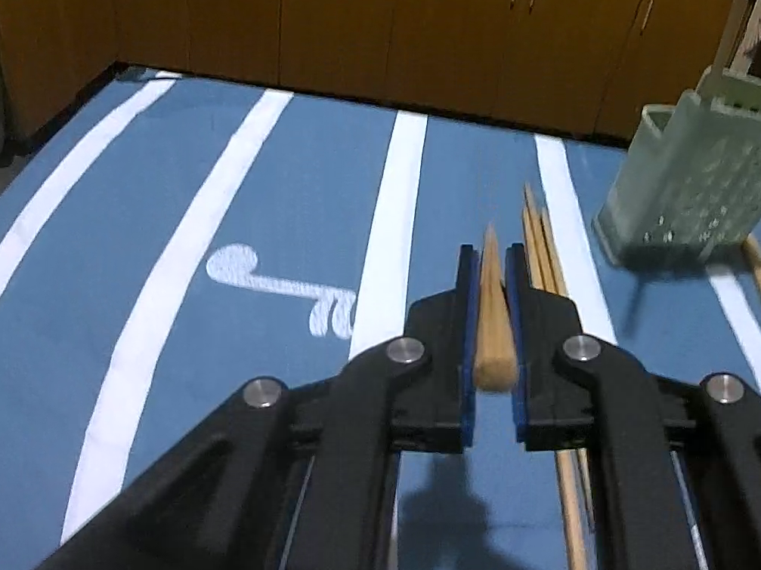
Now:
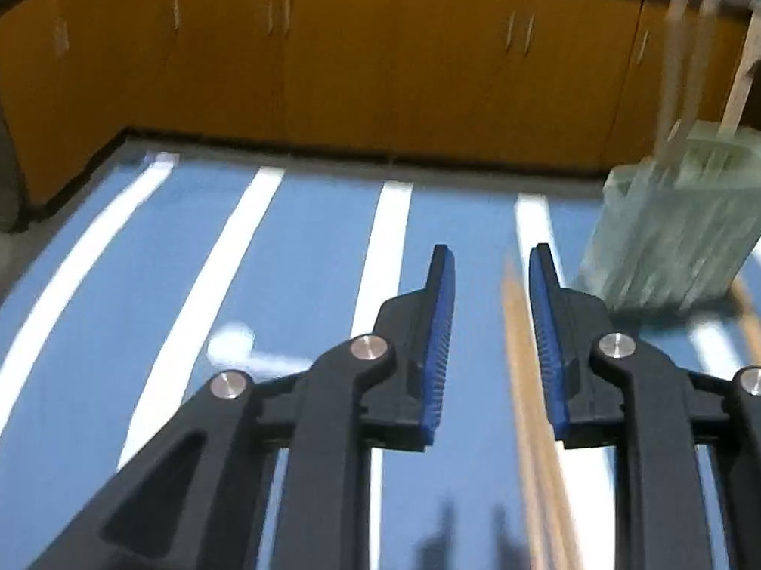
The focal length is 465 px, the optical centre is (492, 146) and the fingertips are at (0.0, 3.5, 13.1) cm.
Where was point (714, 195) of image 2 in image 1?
[749, 134]
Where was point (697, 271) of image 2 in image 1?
[718, 220]
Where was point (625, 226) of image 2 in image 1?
[665, 152]
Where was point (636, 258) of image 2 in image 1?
[669, 192]
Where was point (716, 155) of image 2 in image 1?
[747, 98]
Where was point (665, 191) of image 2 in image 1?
[705, 120]
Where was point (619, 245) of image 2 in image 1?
[652, 178]
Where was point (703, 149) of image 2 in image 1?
[735, 89]
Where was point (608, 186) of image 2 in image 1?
[643, 119]
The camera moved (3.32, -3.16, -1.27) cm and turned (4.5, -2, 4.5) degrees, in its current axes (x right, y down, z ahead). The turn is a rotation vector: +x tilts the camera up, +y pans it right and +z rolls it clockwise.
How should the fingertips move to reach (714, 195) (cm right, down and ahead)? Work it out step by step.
Match in image 1: (749, 134)
Lens distortion: too large to triangulate
Estimated depth ≈ 27.5 cm
Right of the camera ≈ 14.3 cm
Down from the camera ≈ 3.2 cm
Offset = (right, down, depth) - fingertips = (14.3, 3.2, 27.5) - (0.0, 3.5, 13.1) = (14.3, -0.3, 14.4) cm
Between the fingers? no
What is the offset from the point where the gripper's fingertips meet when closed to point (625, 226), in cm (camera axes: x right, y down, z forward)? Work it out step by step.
Match in image 1: (665, 152)
Lens distortion: small
Without the rotation = (665, 152) rotated by (-4.5, 2, -4.5) degrees = (686, 174)
Disparity in x = 686 - 625 = 61 px
Pixels from centre = 686 - 492 = 194 px
Depth = (focal length * move right - pixels from centre * move ahead) / disparity = (465 * 3.32 - 194 * (-1.27)) / 61 = (1543.8 - (-246.38)) / 61 = 1790.18 / 61 = 29.3 cm
Right of the camera ≈ 8.7 cm
Down from the camera ≈ 5.2 cm
Offset = (right, down, depth) - fingertips = (8.7, 5.2, 29.3) - (0.0, 3.5, 13.1) = (8.7, 1.7, 16.2) cm
Between the fingers? no
